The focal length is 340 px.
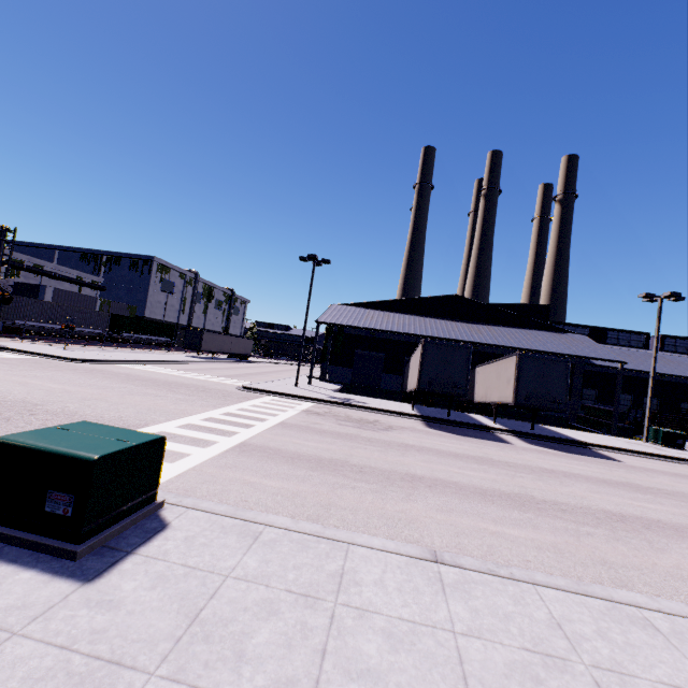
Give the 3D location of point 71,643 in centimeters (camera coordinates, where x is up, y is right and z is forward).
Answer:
(-246, -224, 282)

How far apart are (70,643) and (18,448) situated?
234cm

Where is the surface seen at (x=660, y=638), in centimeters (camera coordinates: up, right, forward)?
(-336, 361, 393)

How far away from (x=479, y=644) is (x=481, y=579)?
3.93 ft

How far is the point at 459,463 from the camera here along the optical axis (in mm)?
11398

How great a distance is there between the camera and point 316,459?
9609mm

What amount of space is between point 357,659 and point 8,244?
3607 inches

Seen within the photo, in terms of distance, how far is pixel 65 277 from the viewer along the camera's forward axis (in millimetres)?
54531

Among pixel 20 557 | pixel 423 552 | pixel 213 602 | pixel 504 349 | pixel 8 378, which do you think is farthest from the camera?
pixel 504 349

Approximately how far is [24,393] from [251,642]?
46.2ft

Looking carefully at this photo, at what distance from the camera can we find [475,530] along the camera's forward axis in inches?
260

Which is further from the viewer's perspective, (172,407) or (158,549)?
(172,407)

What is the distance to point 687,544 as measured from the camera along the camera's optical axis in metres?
7.42

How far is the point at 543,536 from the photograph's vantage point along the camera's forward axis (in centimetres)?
675

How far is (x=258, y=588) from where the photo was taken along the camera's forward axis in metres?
3.78

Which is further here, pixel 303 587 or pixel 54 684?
pixel 303 587

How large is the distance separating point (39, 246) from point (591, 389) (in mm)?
90172

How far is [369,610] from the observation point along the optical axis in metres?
3.70

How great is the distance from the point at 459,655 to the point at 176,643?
259 cm

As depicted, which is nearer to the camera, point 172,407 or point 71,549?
point 71,549

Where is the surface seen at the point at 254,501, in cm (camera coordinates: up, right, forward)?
(-296, -169, 646)

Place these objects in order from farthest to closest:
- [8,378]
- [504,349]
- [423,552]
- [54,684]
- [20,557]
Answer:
[504,349] > [8,378] > [423,552] > [20,557] > [54,684]

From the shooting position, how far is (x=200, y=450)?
890cm
